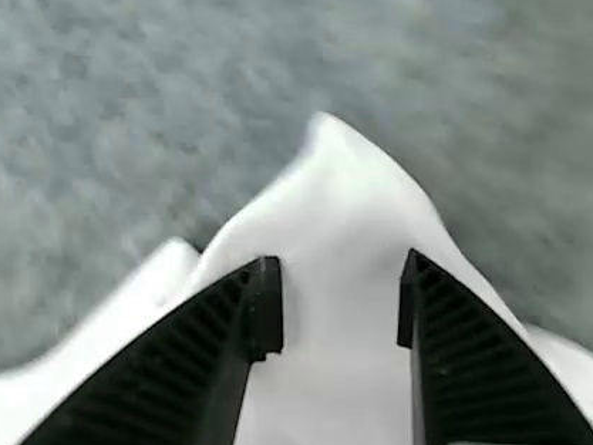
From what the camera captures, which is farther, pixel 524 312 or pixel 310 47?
pixel 524 312

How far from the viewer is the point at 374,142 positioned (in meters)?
0.127

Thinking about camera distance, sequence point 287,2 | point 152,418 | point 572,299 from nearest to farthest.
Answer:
point 152,418 → point 287,2 → point 572,299

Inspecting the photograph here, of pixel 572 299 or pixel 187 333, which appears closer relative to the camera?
pixel 187 333

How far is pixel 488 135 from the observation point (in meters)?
0.130

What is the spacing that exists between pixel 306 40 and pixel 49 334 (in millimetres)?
79

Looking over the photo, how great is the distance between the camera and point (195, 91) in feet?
0.393

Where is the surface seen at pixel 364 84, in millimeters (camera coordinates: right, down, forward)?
(13, -27, 123)

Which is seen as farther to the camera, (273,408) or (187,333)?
(273,408)

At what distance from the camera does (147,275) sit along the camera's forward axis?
0.132 metres

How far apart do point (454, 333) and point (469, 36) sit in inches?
2.23

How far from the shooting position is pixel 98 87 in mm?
119

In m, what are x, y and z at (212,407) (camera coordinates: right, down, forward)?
(-0.012, 0.026, 0.094)

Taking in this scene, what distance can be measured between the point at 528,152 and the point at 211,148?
65 mm

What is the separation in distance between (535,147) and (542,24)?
0.080ft

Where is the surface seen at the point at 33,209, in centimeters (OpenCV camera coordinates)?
(-5.1, -0.3, 12.7)

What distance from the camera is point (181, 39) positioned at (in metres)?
0.116

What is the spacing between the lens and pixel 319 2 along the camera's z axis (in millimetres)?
116

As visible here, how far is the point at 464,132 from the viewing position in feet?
0.422

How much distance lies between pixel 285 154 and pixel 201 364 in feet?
0.146

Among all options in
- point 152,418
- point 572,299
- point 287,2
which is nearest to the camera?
point 152,418

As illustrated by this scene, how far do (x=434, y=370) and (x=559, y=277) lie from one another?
0.198 feet

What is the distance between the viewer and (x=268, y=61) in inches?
4.69
